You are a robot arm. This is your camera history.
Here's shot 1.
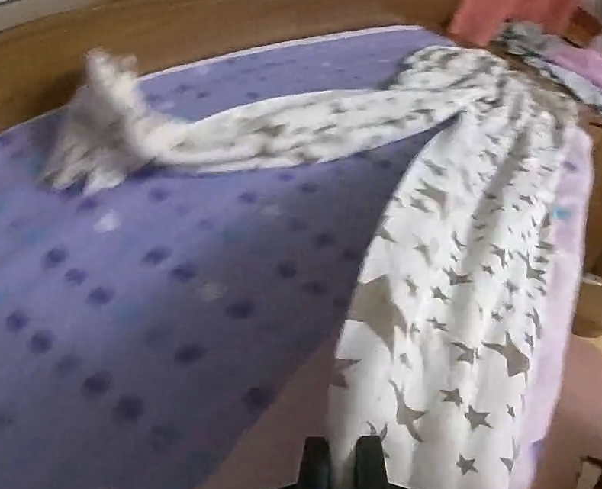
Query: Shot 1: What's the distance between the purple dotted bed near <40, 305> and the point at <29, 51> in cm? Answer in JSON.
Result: {"estimate_cm": 18.4}
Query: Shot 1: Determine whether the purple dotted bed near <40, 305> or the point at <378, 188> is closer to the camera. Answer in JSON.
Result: {"estimate": "purple dotted bed near <40, 305>"}
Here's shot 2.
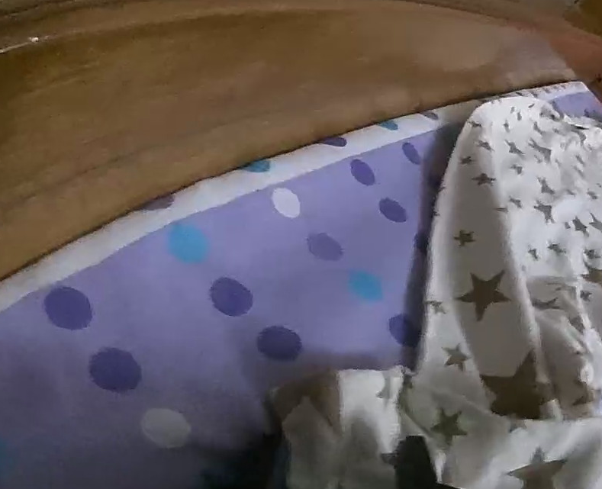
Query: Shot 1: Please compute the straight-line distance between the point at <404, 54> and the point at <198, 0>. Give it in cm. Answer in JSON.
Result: {"estimate_cm": 35.7}
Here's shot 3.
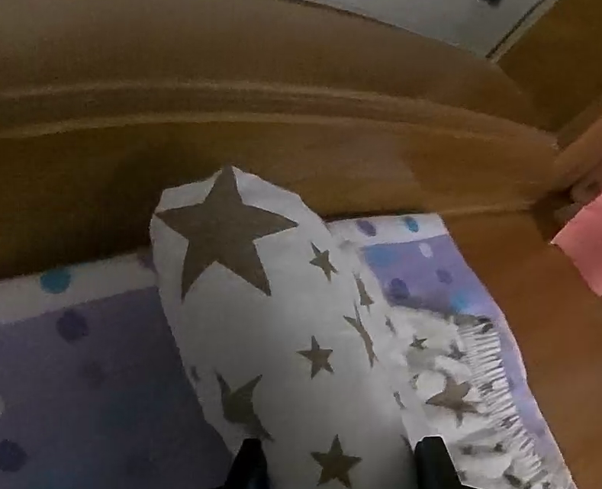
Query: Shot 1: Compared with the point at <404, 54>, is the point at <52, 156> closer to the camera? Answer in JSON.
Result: {"estimate": true}
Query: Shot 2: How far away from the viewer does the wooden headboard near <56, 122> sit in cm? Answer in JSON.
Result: {"estimate_cm": 8.6}
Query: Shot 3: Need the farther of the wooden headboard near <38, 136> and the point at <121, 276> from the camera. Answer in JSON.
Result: {"estimate": "point at <121, 276>"}
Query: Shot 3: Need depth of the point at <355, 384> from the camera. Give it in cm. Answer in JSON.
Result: {"estimate_cm": 10.9}
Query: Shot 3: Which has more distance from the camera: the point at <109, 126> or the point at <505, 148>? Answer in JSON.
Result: {"estimate": "point at <505, 148>"}
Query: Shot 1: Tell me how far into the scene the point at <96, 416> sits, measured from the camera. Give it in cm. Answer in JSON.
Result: {"estimate_cm": 17.0}
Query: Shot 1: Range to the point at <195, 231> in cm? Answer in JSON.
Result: {"estimate_cm": 26.1}
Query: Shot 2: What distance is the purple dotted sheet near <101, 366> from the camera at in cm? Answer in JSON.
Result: {"estimate_cm": 10.0}
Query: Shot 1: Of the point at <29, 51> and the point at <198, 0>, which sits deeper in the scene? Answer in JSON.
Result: {"estimate": "point at <198, 0>"}
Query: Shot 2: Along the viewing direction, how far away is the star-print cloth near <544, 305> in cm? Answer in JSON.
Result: {"estimate_cm": 18.3}
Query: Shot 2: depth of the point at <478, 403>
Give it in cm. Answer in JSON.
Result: {"estimate_cm": 14.3}
